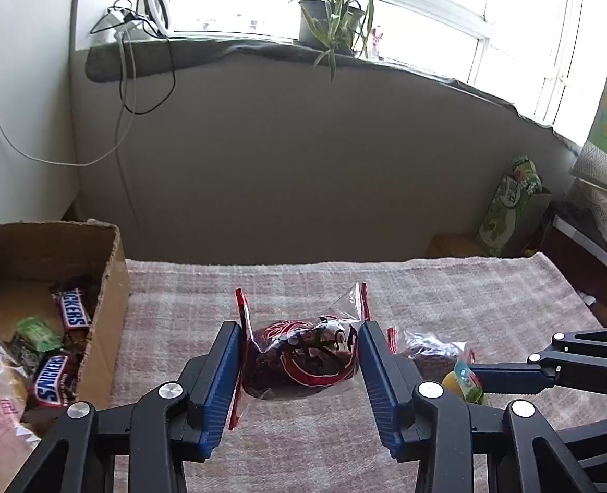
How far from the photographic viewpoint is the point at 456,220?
35.20 inches

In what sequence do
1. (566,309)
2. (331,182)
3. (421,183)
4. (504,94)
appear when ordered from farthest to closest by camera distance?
(504,94) → (421,183) → (331,182) → (566,309)

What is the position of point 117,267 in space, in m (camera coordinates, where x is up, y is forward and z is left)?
(-0.015, 0.206, 0.136)

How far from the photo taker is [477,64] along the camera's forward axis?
4.424ft

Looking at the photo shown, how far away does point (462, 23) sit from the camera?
1.19 metres

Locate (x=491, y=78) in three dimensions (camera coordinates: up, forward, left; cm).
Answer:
(95.5, 141.5, -107.1)

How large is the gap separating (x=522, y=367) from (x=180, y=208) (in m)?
0.68

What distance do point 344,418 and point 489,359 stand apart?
161mm

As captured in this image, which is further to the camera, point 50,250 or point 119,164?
point 119,164

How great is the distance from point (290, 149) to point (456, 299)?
46.8 centimetres

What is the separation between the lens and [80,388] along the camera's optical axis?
0.386ft

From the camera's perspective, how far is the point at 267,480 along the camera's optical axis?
156 mm

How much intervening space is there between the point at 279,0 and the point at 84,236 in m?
1.32

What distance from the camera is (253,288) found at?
11.32 inches

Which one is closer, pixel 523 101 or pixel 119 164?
pixel 119 164

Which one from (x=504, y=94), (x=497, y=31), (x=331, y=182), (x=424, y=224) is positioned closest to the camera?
(x=331, y=182)

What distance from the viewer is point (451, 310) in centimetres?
30.3

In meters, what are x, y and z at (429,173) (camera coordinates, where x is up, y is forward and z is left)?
(0.189, 0.773, -0.328)

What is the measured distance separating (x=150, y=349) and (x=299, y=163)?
0.54 metres

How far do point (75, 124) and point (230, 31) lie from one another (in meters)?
0.89

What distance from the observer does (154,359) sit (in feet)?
0.68

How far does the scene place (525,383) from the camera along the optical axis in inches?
5.31

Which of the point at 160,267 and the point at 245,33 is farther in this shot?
the point at 245,33
